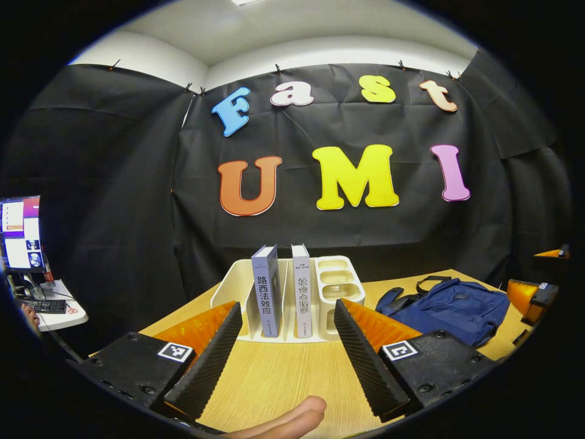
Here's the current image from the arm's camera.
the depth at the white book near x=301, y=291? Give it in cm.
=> 35.5 centimetres.
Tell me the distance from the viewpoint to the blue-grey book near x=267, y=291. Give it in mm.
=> 362 millimetres.
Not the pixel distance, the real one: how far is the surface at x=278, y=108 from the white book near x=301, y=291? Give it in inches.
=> 36.6 inches.
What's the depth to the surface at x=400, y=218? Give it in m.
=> 0.690 metres.
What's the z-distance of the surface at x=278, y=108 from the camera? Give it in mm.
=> 827 millimetres.
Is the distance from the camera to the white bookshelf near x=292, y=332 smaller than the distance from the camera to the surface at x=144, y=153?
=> Yes.
